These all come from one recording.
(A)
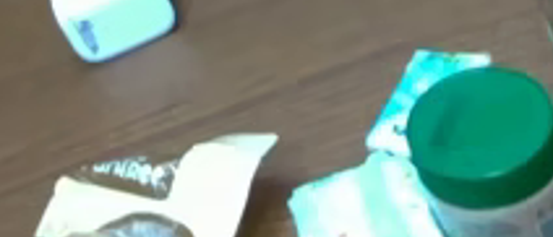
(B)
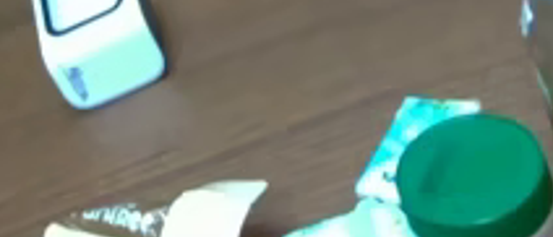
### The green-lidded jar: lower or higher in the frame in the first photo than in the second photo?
Higher.

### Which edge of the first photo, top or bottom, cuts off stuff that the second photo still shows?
Top.

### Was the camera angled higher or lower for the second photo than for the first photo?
Higher.

